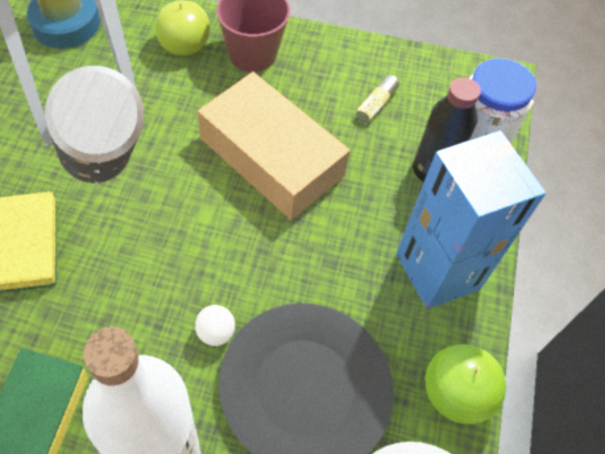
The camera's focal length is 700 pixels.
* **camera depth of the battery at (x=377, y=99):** 87 centimetres
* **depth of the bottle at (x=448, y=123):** 75 centimetres
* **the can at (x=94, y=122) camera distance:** 36 centimetres
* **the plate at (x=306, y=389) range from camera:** 70 centimetres
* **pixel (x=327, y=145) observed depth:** 79 centimetres
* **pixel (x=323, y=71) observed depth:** 91 centimetres
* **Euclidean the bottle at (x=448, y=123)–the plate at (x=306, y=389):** 31 centimetres
